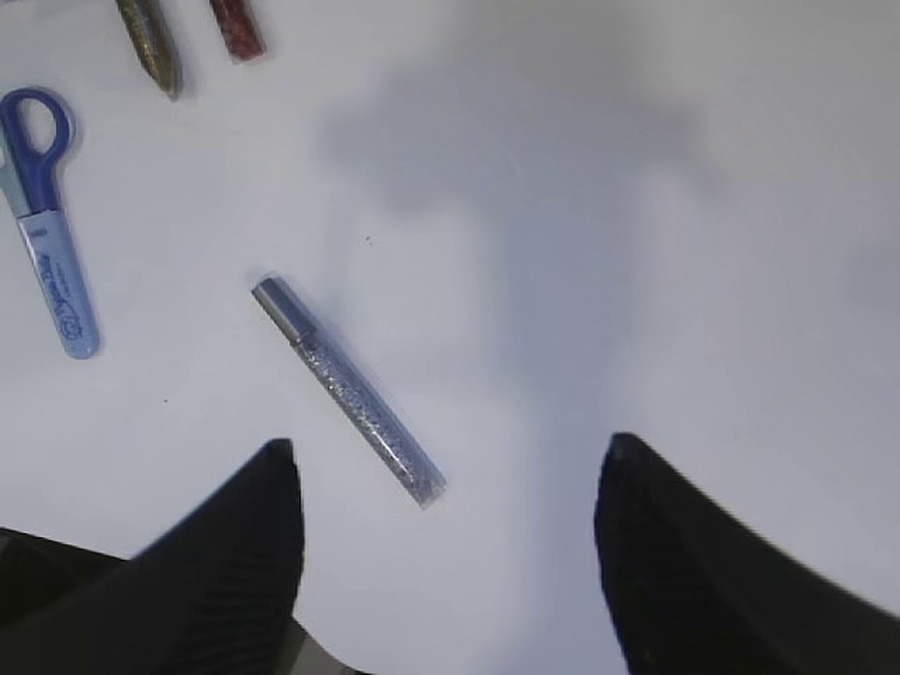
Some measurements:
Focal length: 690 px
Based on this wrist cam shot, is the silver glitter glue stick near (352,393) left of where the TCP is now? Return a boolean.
true

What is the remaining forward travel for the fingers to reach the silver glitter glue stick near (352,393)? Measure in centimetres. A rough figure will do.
18 cm

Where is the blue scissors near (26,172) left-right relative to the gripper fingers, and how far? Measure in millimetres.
184 mm to the left

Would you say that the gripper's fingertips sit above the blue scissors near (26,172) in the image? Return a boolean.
false

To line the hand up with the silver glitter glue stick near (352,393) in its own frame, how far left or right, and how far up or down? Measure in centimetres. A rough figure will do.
4 cm to the left; 9 cm down

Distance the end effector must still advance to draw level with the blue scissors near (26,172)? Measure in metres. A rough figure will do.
0.21 m

